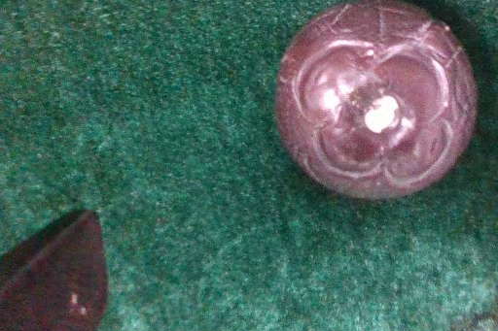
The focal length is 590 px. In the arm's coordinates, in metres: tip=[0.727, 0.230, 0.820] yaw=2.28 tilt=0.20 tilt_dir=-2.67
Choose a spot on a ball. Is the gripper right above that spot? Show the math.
Ball: at (376, 100)
Going straight down, the gripper lands at: (321, 181)
Gap right in the picture ≈ 0.014 m
Gap up in the picture ≈ 0.025 m
Picture right, in the arm's axes = (cos(yaw), sin(yaw)) = (cos(2.28), sin(2.28)) = (-0.651, 0.759)
Picture up, in the arm's axes = (-sin(yaw), cos(yaw)) = (-0.759, -0.651)
Move = gap right * picture right + gap up * picture up = 0.014 * (-0.651, 0.759) + 0.025 * (-0.759, -0.651) = (-0.028, -0.006) m
New position = tip + move = (0.727, 0.230) + (-0.028, -0.006) = (0.699, 0.224) m
Length of the move = sqrt((-0.028)^2 + (-0.006)^2) = 0.029 m
Lined up (within 0.02 m)? 0.029 >= 0.02, so no
